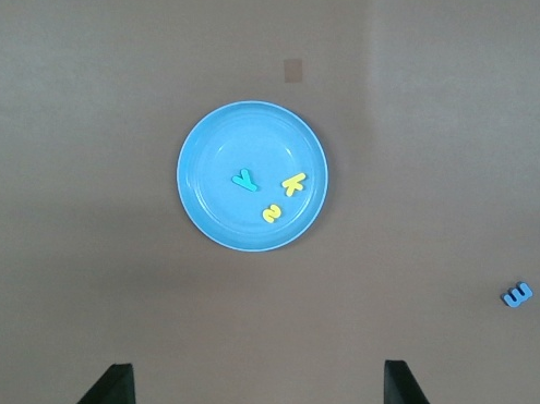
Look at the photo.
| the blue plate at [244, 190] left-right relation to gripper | Left |
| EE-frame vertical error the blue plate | Up by 2in |
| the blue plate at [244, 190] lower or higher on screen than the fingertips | Higher |
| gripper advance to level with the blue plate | 16in |
